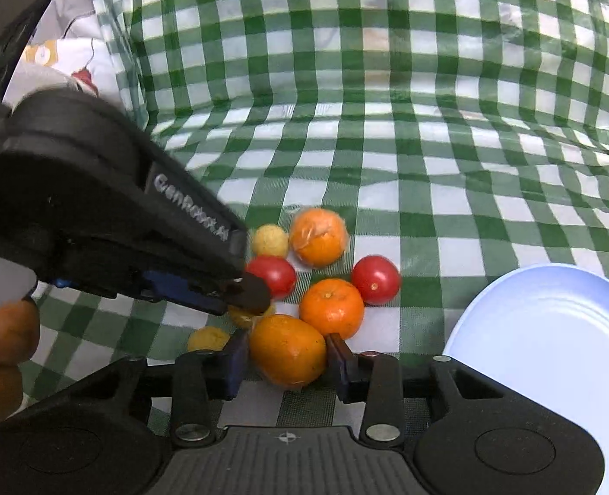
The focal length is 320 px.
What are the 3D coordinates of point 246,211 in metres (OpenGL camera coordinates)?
(-0.047, 0.030, -0.262)

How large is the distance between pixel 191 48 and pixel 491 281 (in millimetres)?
446

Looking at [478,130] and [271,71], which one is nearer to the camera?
[478,130]

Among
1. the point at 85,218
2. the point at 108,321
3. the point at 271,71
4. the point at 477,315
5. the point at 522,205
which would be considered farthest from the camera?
the point at 271,71

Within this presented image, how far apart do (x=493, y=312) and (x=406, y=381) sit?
0.107 m

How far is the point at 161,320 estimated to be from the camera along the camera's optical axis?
199 mm

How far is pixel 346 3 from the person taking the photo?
0.313m

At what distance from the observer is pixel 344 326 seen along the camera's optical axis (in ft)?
0.556

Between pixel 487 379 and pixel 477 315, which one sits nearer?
pixel 487 379

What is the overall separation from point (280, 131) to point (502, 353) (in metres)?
0.307

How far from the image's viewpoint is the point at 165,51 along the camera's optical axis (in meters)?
0.368

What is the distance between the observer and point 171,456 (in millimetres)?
47

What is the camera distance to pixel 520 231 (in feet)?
0.708

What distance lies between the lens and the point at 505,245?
209 millimetres

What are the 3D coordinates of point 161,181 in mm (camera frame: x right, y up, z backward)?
(-35, 17, -74)

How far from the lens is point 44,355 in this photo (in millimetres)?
176

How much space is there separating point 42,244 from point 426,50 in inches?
16.79

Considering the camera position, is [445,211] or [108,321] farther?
[445,211]

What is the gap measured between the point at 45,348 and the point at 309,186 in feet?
0.844

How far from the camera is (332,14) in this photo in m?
0.325

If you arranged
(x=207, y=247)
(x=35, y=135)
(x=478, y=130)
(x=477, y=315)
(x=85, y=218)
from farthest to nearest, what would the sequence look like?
(x=478, y=130), (x=477, y=315), (x=207, y=247), (x=85, y=218), (x=35, y=135)

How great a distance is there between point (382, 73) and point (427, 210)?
0.228 meters

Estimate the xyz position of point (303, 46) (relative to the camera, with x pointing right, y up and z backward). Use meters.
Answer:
(0.002, 0.259, -0.357)
